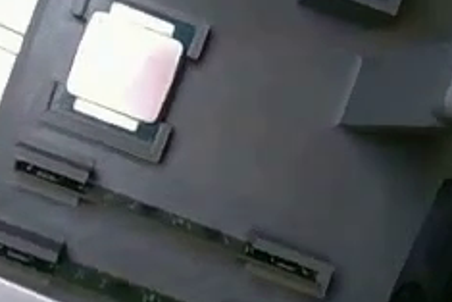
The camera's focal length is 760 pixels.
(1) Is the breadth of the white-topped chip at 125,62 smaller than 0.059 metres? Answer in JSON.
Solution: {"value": true}
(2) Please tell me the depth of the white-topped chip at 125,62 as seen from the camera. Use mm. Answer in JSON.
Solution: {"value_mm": 322}
